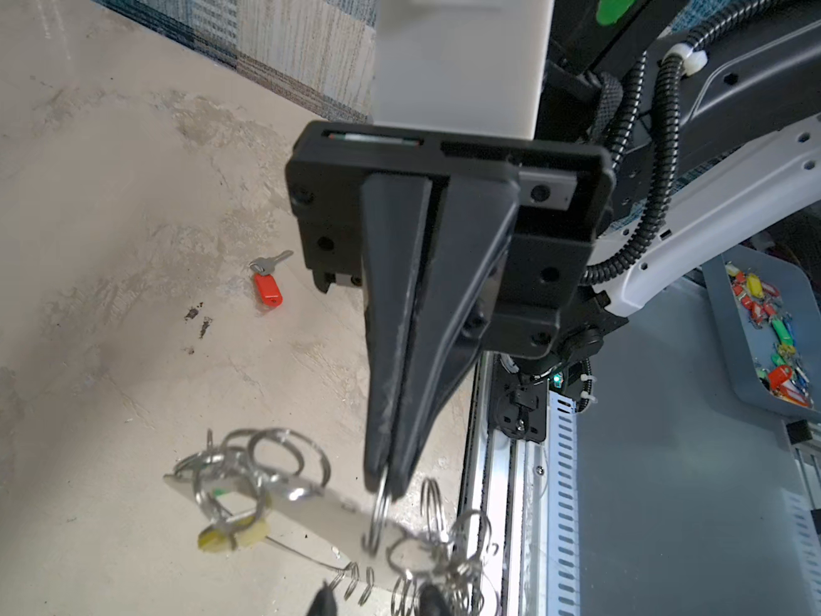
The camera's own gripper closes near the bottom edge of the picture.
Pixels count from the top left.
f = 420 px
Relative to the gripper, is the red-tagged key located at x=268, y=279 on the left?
Yes
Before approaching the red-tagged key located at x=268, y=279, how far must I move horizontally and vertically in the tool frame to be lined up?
Left 4.4 inches, down 1.6 inches
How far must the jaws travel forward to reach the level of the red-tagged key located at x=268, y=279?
15.2 inches
